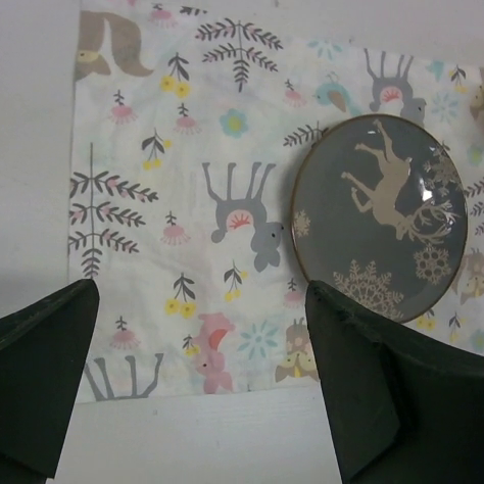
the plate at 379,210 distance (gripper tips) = 317 mm
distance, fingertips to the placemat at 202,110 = 251 mm
